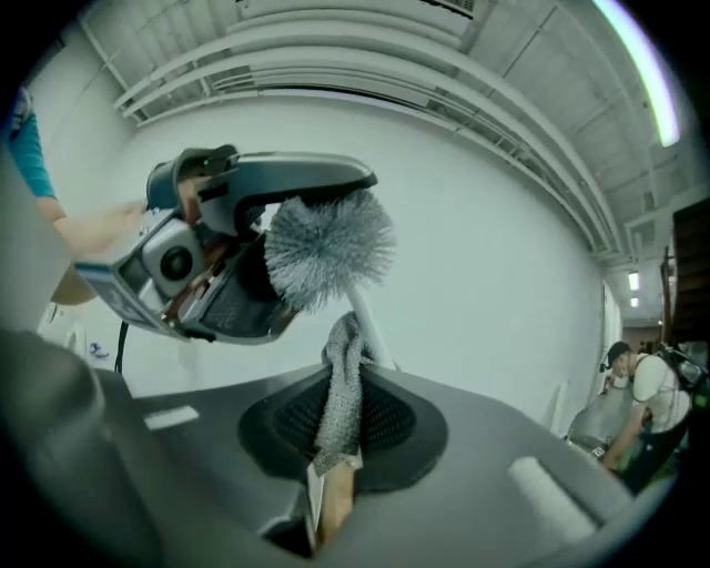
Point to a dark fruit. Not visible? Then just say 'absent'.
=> absent
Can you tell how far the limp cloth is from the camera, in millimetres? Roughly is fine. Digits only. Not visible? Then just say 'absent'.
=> 67
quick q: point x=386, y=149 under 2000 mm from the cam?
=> Yes.
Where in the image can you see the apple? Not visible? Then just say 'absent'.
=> absent
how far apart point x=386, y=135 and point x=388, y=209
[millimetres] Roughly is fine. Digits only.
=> 529
